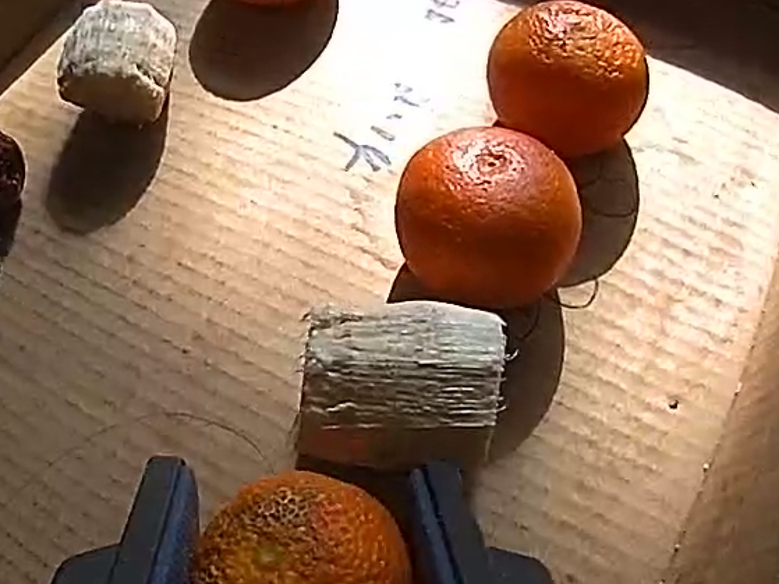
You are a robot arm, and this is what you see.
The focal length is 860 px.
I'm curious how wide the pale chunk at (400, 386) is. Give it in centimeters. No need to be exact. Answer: 3 centimeters.
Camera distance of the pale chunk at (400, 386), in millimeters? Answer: 123 millimeters.
